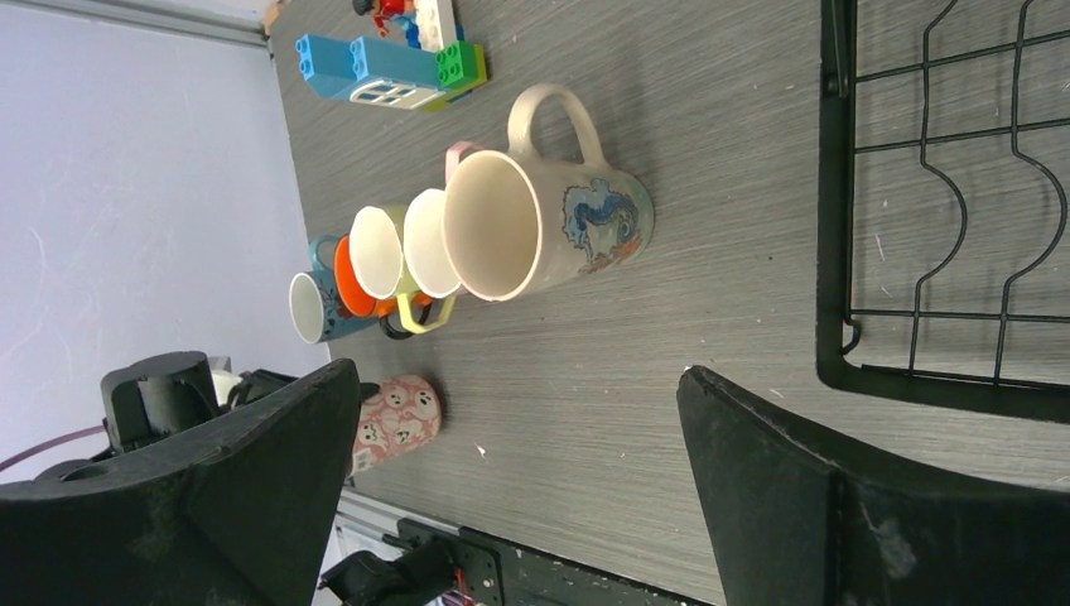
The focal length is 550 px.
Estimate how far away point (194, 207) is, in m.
0.775
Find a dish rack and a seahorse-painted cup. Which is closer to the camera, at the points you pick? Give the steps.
Dish rack: at (986, 392), depth ~ 25.7 cm
Seahorse-painted cup: at (548, 220), depth ~ 31.5 cm
Depths: 25.7 < 31.5
Closer to the camera: dish rack
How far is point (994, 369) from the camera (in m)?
0.282
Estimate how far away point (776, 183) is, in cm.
34.9
